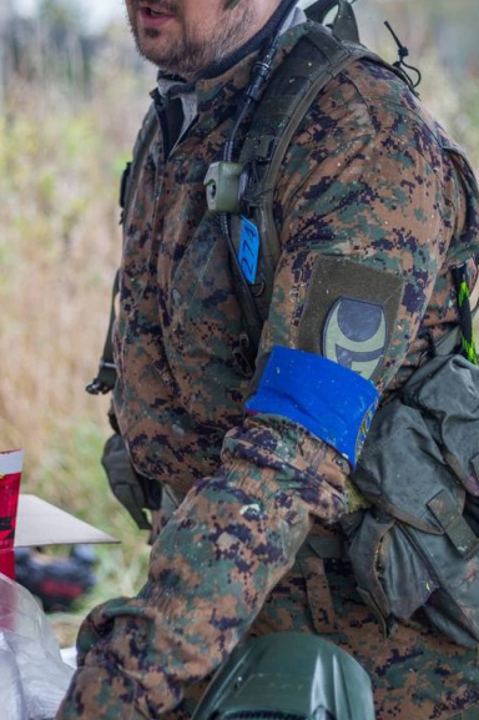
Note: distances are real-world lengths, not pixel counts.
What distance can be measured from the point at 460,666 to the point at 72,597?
2.84 metres

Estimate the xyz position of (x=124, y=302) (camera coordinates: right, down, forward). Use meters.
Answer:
(-0.22, -0.11, 2.34)

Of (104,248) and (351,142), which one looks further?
(104,248)

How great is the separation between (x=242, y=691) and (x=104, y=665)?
0.17 meters

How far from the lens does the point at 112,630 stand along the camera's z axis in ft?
5.24

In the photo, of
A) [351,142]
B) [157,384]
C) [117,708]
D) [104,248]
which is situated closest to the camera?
[117,708]

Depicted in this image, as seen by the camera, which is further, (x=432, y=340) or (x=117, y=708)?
(x=432, y=340)

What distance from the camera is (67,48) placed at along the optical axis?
6.44 metres

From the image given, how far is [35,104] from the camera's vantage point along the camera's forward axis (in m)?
6.13

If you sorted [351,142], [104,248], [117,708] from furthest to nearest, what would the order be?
1. [104,248]
2. [351,142]
3. [117,708]

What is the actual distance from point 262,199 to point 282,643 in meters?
0.68

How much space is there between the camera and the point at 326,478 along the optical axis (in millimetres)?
1701

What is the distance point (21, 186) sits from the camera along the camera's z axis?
598 centimetres

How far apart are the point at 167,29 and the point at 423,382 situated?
2.46 ft

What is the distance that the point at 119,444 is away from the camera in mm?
2717

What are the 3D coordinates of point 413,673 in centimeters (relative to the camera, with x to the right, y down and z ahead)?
(29, 52, 215)

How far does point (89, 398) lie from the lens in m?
5.83

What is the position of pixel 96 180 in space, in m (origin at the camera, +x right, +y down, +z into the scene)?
(-0.70, -0.89, 6.14)

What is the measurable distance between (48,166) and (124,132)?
671 mm

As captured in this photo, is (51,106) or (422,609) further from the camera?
(51,106)

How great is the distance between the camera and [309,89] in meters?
1.98

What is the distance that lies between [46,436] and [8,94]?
1.74 m

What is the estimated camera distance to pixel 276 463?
1657 mm
